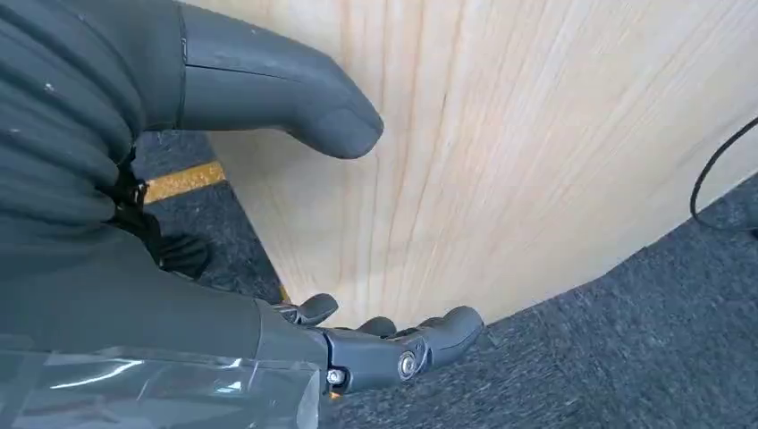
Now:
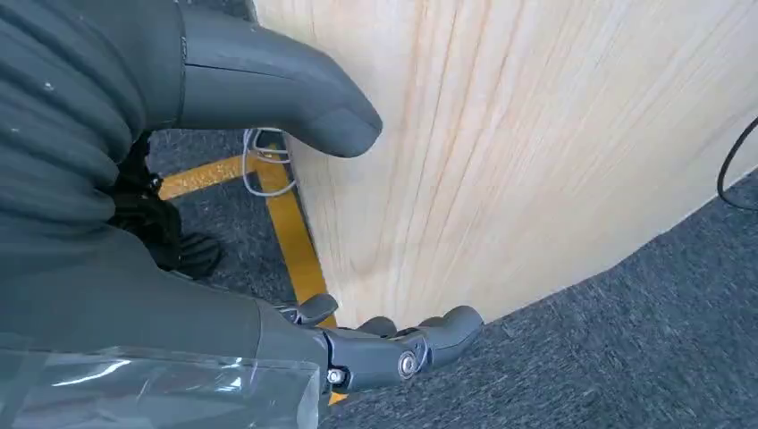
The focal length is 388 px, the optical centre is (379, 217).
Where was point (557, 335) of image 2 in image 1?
[542, 344]
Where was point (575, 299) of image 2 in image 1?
[561, 309]
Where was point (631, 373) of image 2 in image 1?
[614, 383]
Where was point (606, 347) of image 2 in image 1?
[590, 357]
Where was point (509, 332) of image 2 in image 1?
[494, 340]
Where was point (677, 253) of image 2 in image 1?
[664, 264]
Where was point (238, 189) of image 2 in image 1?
[229, 191]
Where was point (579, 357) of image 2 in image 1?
[563, 367]
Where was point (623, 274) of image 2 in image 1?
[610, 284]
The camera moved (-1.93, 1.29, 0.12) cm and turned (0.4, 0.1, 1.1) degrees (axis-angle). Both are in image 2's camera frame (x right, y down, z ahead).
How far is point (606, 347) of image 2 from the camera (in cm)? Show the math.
Same point in image 1: (590, 357)
Lens distortion: small
Without the rotation = (590, 357) rotated by (-0.4, -0.1, -1.1) degrees = (592, 356)
Shift in x = 592 - 606 = -14 px
Pixels from centre = 592 - 379 = 213 px
Depth = (focal length · move right - pixels from centre · move ahead) / shift = (388 · (-1.93) - 213 · 0.12) / (-14) = (-748.84 - 25.56) / (-14) = -774.4 / (-14) = 55.3 cm
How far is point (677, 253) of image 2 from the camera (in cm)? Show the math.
Same point in image 1: (664, 264)
Lens distortion: small
Without the rotation = (664, 264) rotated by (-0.4, -0.1, -1.1) degrees = (664, 261)
Shift in x = 664 - 677 = -13 px
Pixels from centre = 664 - 379 = 285 px
Depth = (focal length · move right - pixels from centre · move ahead) / shift = (388 · (-1.93) - 285 · 0.12) / (-13) = (-748.84 - 34.2) / (-13) = -783.04 / (-13) = 60.2 cm
